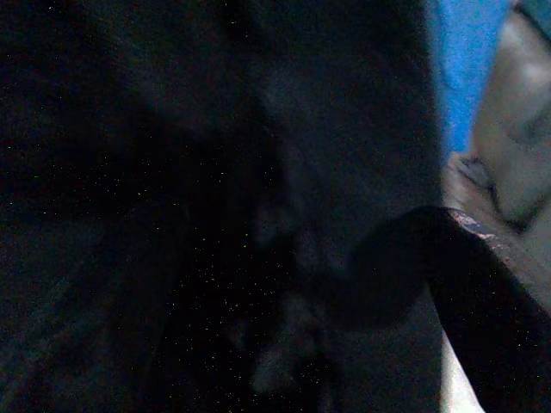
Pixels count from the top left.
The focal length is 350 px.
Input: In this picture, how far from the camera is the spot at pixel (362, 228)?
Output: 10.7 centimeters.
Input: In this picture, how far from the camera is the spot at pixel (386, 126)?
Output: 9.6 centimeters.
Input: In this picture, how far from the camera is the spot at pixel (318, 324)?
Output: 11.7 centimeters.
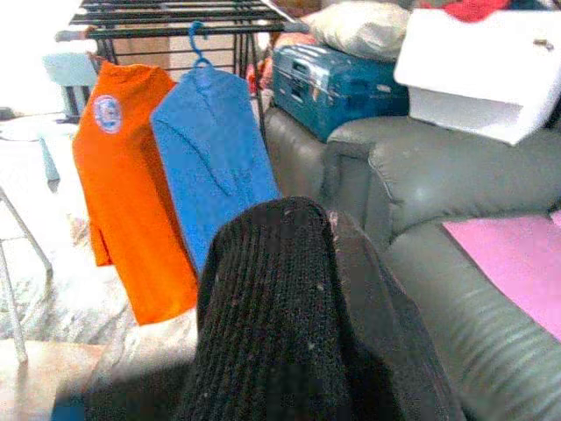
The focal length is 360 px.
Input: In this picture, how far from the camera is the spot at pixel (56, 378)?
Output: 89.2 centimeters.
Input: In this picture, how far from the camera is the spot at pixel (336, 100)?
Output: 103.2 centimeters.
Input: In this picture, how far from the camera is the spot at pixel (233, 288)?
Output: 6.9 centimeters.
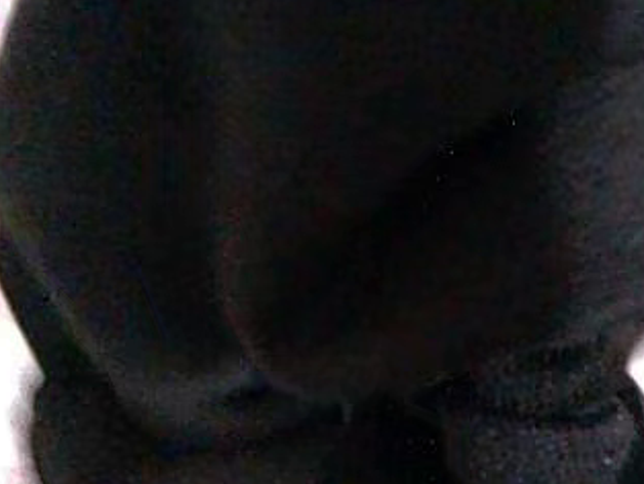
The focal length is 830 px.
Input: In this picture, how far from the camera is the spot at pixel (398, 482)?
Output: 6.5 centimeters.
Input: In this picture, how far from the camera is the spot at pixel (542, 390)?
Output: 6.0 centimeters.
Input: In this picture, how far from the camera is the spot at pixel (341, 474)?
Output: 6.9 centimeters.
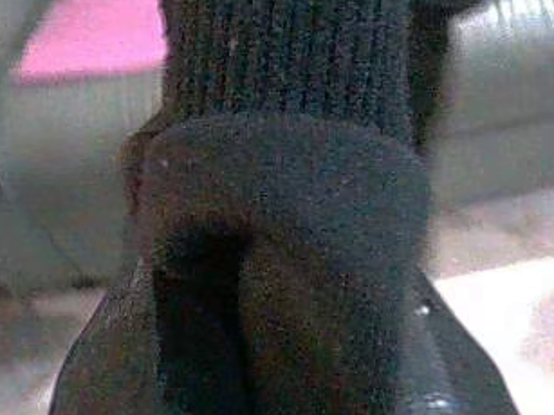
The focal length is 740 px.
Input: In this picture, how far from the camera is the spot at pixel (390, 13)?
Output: 6.3 centimeters.
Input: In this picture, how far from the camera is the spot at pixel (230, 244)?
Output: 6.3 centimeters.
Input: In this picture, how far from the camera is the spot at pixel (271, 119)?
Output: 6.1 centimeters.
